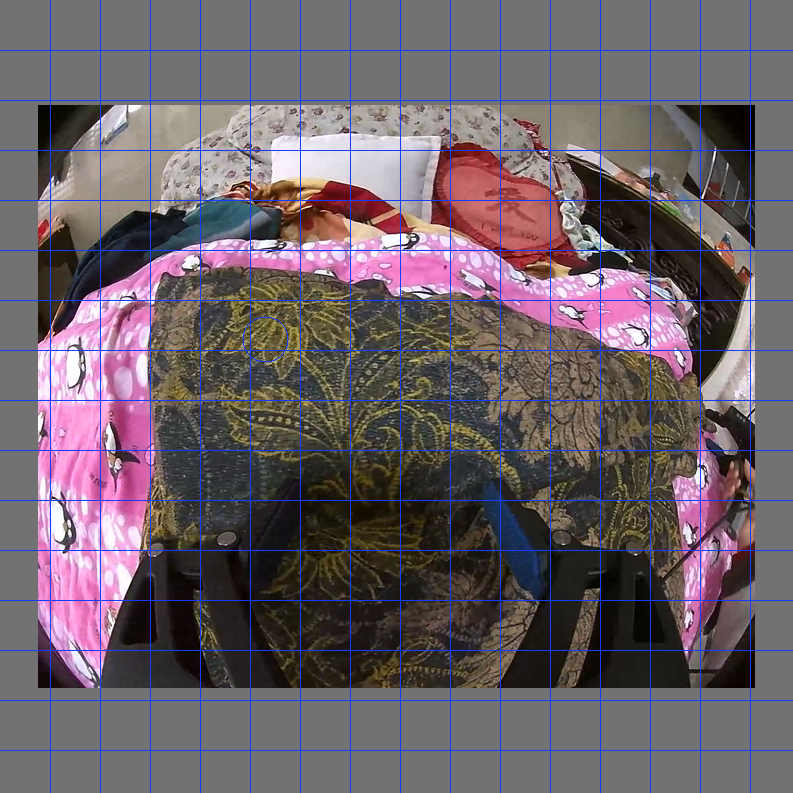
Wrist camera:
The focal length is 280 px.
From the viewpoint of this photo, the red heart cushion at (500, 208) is 487 millimeters away.
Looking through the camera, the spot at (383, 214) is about 415 millimeters away.
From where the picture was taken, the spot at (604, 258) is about 442 millimeters away.
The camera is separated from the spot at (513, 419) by 143 millimeters.
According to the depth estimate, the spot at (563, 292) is 377 millimeters from the camera.
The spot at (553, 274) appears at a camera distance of 442 millimeters.
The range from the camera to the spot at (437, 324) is 164 millimeters.
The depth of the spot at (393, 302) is 171 millimeters.
